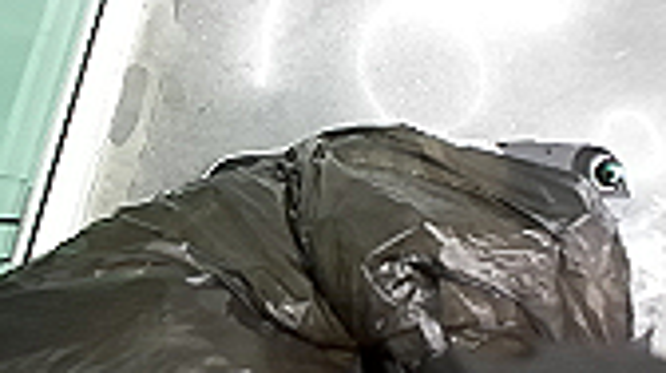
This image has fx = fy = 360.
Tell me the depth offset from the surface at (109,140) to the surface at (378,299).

-56.7 cm

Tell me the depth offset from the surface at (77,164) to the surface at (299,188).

-51.0 cm

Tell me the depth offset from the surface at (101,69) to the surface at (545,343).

-56.3 cm

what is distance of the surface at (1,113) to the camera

62.9 cm

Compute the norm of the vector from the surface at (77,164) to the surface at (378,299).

72.9 cm

